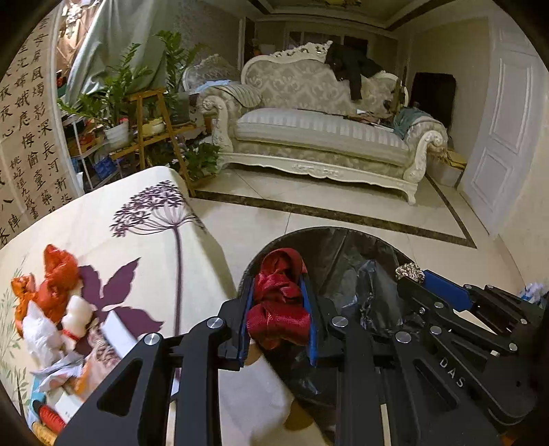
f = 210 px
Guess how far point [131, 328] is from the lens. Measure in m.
Roughly 0.13 meters.
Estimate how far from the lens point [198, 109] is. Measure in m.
Roughly 1.32 meters.
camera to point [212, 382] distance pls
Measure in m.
Roughly 0.05 meters.
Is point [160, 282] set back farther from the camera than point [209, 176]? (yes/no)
No.
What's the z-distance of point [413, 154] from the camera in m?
Roughly 1.21 meters.
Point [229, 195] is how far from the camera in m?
Roughly 1.38 meters.
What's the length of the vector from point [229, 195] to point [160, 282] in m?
Roughly 1.27 meters.
